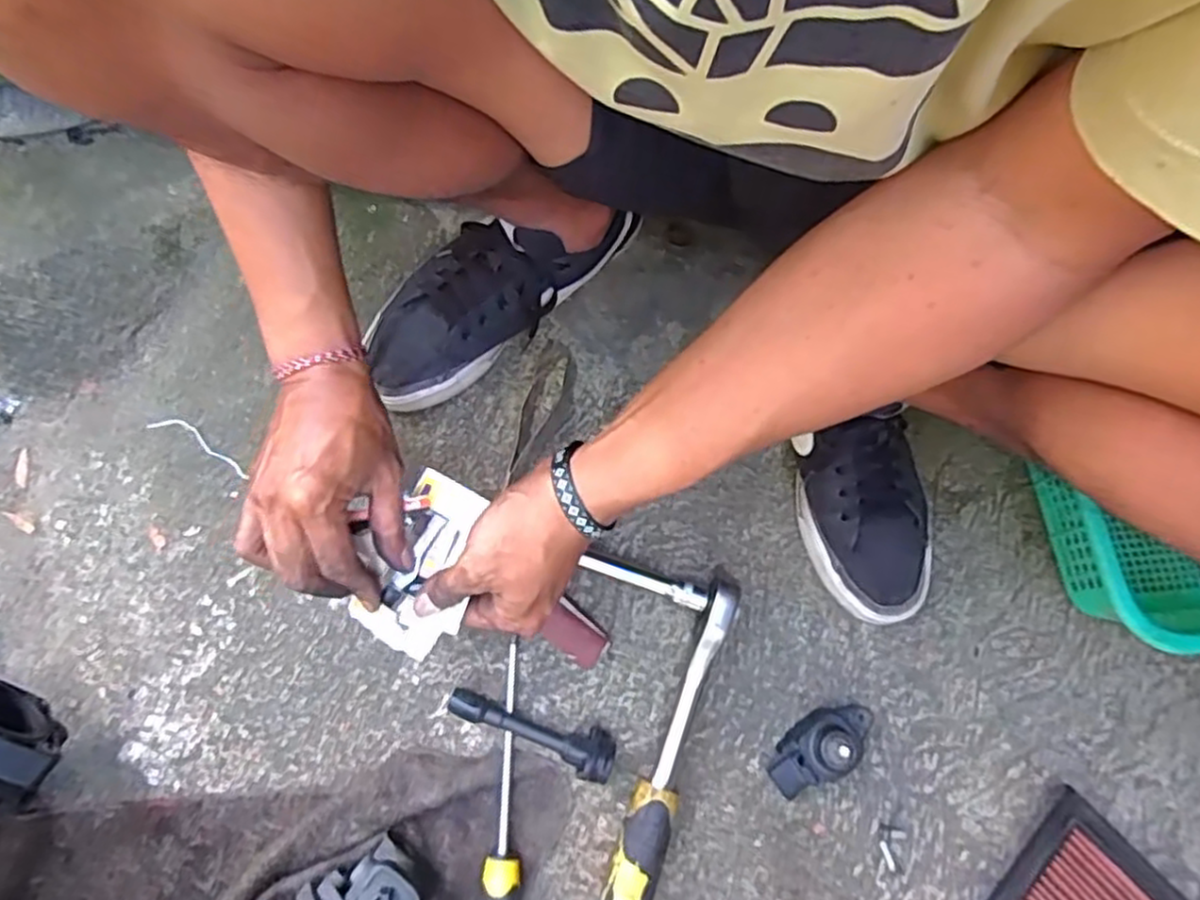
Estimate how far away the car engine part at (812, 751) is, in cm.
52.1
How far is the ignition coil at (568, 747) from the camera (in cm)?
51.9
